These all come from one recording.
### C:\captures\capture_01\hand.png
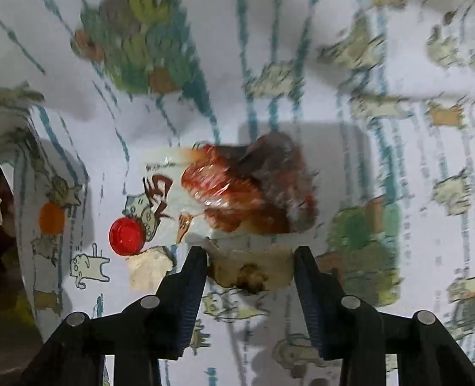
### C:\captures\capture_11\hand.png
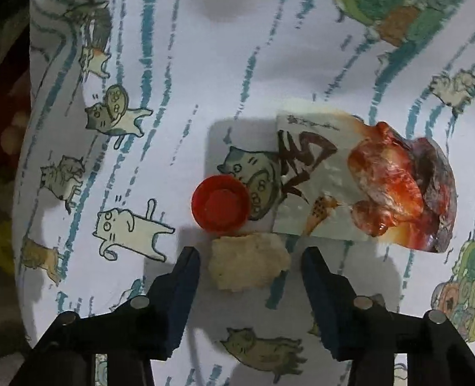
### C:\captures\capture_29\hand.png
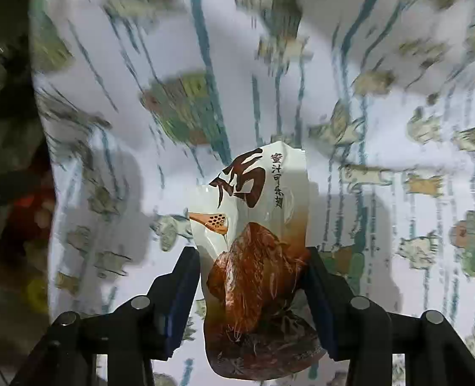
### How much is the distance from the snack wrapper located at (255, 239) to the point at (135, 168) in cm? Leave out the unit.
21.7

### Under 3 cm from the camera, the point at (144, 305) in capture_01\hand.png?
no

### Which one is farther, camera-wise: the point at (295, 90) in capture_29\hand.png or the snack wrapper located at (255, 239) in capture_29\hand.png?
point at (295, 90) in capture_29\hand.png

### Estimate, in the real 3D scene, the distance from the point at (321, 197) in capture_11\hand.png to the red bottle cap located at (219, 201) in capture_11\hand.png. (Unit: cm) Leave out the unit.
5.1

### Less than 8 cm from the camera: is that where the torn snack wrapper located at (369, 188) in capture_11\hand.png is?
no

